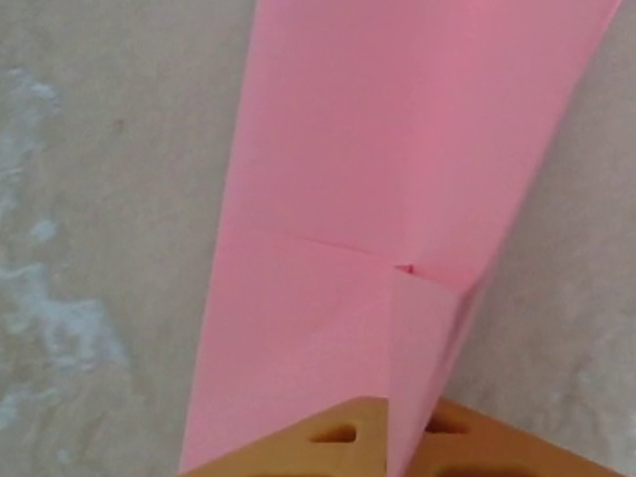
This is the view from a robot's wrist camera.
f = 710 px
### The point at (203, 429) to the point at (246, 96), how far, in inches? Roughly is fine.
~2 in

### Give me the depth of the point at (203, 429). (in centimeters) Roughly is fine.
~13 cm

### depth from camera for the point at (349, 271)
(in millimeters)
~118 mm

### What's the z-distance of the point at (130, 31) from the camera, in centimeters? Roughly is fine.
~12 cm

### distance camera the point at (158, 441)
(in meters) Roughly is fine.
~0.13 m

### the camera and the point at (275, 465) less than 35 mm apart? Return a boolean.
false

